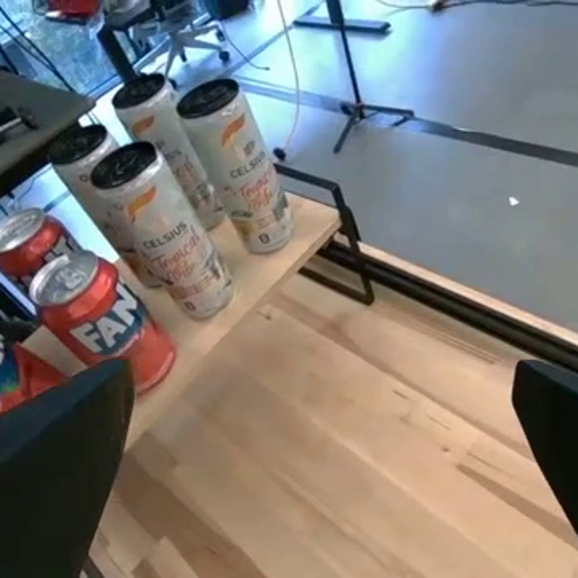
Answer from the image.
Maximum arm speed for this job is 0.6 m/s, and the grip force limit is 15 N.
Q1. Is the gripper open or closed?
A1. It is open.

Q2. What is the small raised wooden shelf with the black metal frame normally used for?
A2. It is used to hold items up off the surface below it.

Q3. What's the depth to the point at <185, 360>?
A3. 45.0 centimetres

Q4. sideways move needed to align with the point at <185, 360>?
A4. left 9.9 centimetres

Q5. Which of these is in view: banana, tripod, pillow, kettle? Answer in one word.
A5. Tripod

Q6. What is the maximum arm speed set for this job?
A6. The maximum arm speed is 0.6 m/s.

